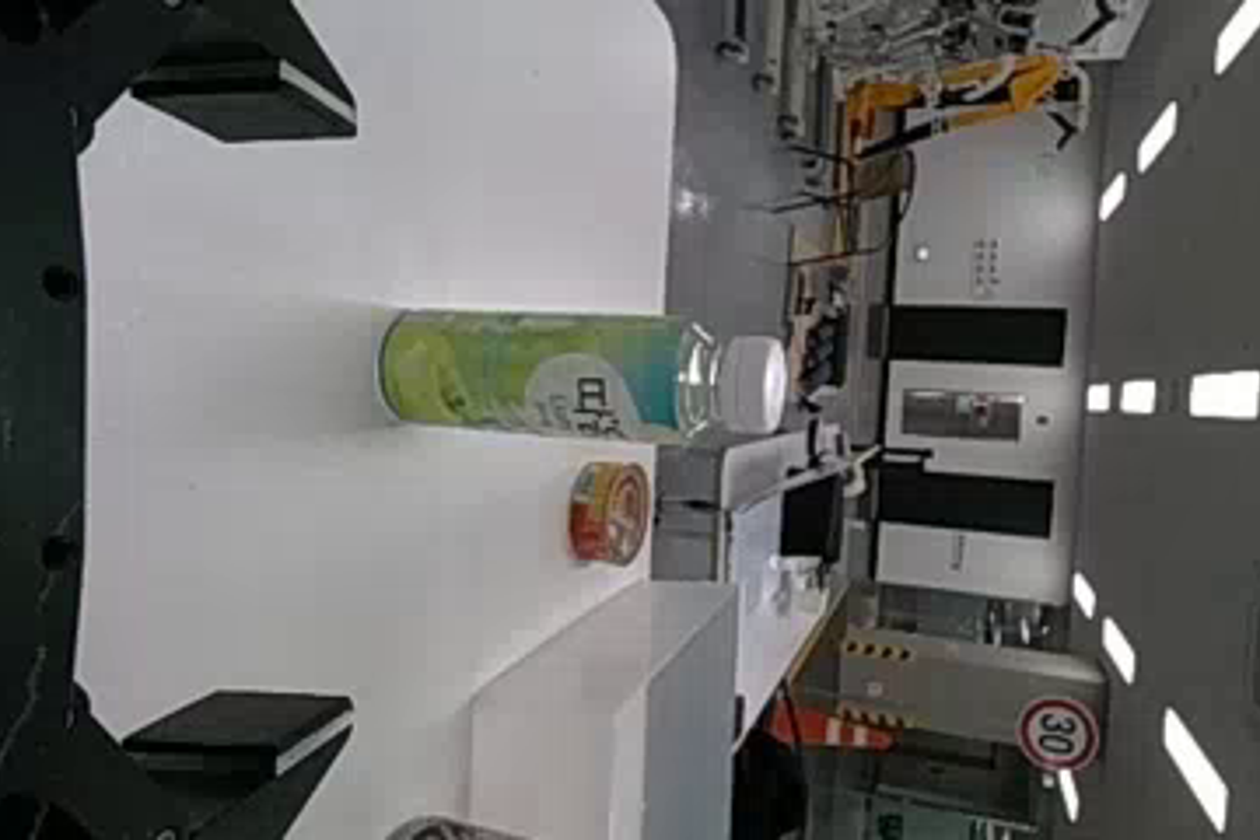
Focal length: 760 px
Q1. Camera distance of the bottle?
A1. around 0.315 m

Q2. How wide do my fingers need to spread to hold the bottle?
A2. around 0.050 m

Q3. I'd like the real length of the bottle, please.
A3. around 0.181 m

